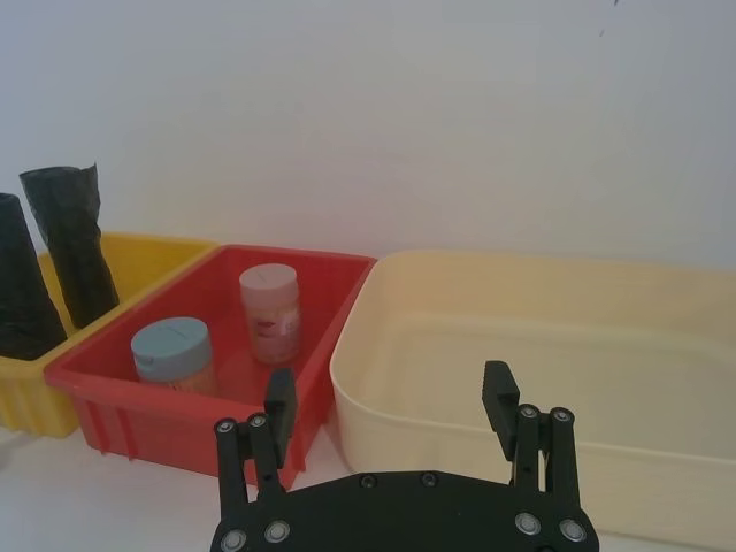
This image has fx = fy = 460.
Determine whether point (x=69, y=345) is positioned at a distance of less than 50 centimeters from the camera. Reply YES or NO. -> YES.
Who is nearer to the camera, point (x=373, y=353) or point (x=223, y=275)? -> Point (x=373, y=353).
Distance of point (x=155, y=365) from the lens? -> Approximately 29.2 centimeters.
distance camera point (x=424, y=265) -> Approximately 47.9 centimeters.
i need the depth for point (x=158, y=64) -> Approximately 51.3 centimeters.
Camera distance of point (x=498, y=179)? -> Approximately 49.1 centimeters.
